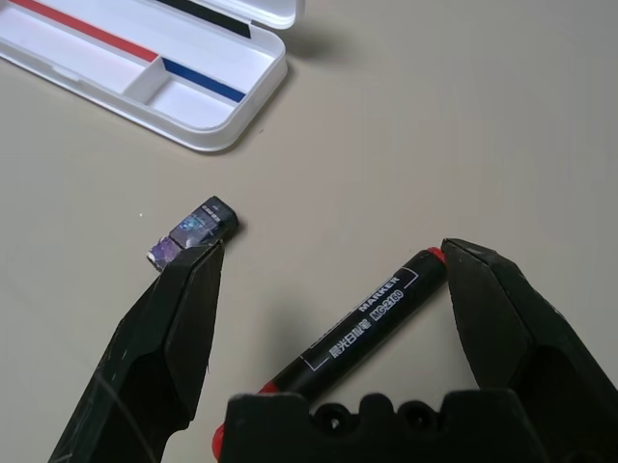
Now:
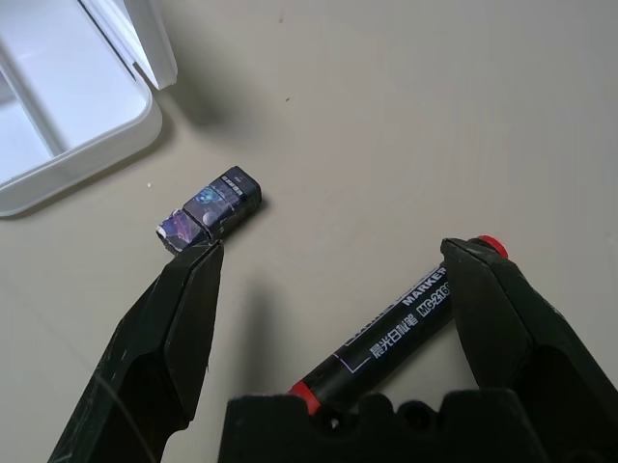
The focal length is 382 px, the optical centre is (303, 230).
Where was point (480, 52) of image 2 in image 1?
[433, 82]
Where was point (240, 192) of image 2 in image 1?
[218, 219]
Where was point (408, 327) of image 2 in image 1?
[363, 330]
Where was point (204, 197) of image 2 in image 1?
[186, 224]
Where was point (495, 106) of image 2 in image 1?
[446, 131]
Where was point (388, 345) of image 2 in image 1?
[345, 347]
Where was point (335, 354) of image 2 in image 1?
[301, 356]
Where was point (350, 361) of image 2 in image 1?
[313, 361]
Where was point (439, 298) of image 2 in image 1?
[390, 304]
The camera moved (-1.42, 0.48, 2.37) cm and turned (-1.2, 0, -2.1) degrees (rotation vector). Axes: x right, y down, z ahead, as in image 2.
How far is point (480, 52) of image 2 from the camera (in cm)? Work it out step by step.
Same point in image 1: (433, 82)
Lens distortion: small
With the camera's turn undone = (433, 82) rotated by (1.2, 0, 2.1) degrees = (440, 78)
Disparity in x = 440 − 480 = -40 px
Pixels from centre = 440 − 303 = 137 px
Depth = (focal length × move right − pixels from centre × move ahead) / disparity = (382 × (-1.42) − 137 × 2.37) / (-40) = (-542.44 − 324.69) / (-40) = -867.13 / (-40) = 21.7 cm
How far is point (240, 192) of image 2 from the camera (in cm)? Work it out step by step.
Same point in image 1: (218, 219)
Lens distortion: small
With the camera's turn undone = (218, 219) rotated by (1.2, 0, 2.1) degrees = (219, 208)
Disparity in x = 219 − 240 = -21 px
Pixels from centre = 219 − 303 = -84 px
Depth = (focal length × move right − pixels from centre × move ahead) / disparity = (382 × (-1.42) − (-84) × 2.37) / (-21) = (-542.44 − (-199.08)) / (-21) = -343.36 / (-21) = 16.4 cm
